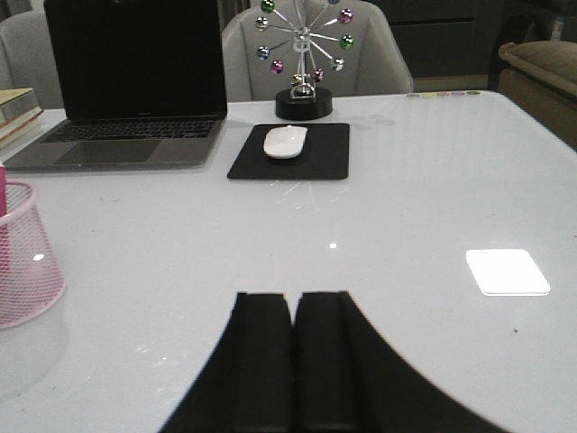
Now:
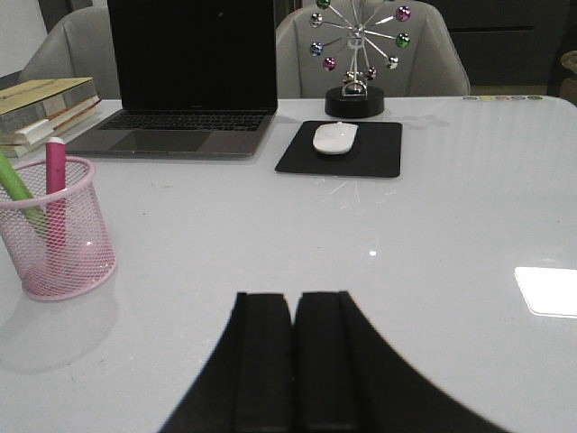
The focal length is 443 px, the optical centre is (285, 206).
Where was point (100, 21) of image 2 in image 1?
[38, 27]
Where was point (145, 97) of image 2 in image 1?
[89, 107]
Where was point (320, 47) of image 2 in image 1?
[267, 50]
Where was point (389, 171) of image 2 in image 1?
[340, 173]
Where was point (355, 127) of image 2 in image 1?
[304, 130]
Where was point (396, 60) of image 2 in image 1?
[341, 62]
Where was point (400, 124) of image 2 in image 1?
[348, 125]
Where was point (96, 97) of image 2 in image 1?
[38, 108]
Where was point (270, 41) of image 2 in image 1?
[216, 47]
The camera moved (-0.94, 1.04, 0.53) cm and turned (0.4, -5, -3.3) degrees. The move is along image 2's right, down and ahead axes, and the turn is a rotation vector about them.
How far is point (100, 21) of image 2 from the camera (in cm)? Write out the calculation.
In image 1: (38, 27)
Lens distortion: small
Corrected for the turn = (38, 27) rotated by (-0.4, 5, 3.3) degrees = (97, 26)
Disparity in y = 26 - 21 = 5 px, too small to triangulate
Depth by eye: about 118.0 cm
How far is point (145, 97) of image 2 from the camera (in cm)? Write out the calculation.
In image 1: (89, 107)
Lens distortion: small
Corrected for the turn = (89, 107) rotated by (-0.4, 5, 3.3) degrees = (139, 104)
Disparity in y = 104 - 97 = 7 px, too small to triangulate
Depth by eye: about 83.8 cm
